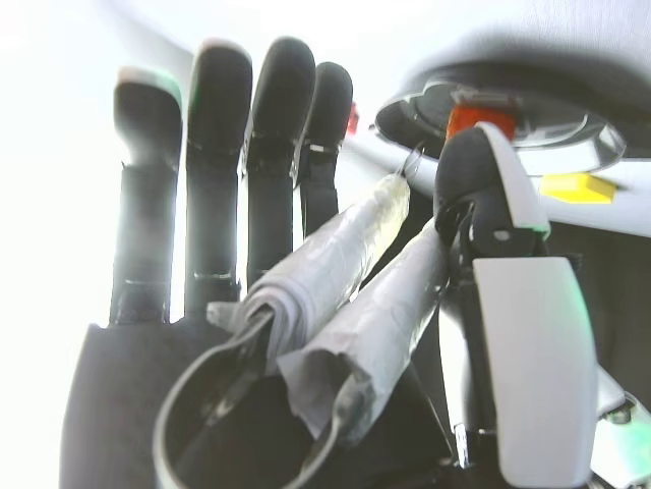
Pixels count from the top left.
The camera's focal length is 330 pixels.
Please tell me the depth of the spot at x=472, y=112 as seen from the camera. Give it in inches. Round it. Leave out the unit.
8
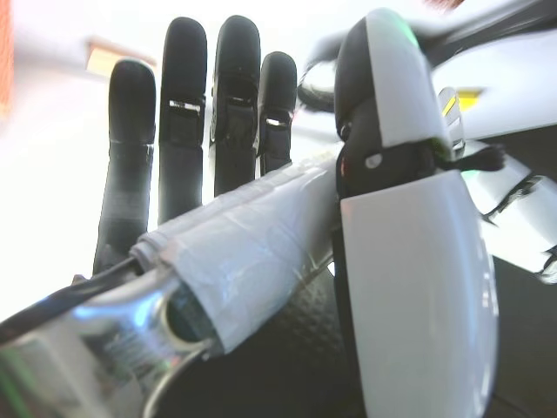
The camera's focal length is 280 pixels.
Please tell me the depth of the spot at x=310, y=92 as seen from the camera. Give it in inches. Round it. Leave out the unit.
15
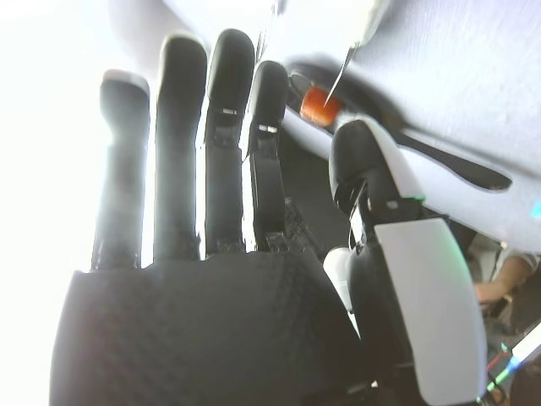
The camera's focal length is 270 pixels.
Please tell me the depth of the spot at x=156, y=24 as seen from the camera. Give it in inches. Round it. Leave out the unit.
14
